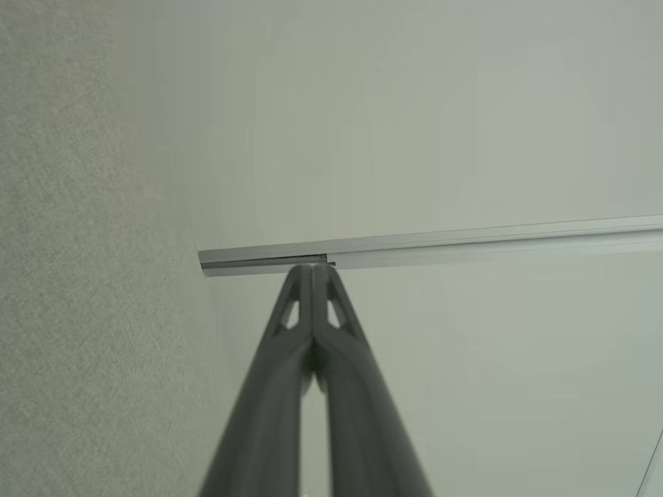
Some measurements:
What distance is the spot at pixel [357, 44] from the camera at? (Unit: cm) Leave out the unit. 60.5
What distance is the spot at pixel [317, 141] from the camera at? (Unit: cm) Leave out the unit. 66.8
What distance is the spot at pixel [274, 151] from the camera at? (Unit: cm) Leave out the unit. 67.5
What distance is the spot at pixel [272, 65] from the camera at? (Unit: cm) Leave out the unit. 61.5
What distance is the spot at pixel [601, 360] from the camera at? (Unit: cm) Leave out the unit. 86.8
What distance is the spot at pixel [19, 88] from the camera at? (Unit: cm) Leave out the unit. 19.4
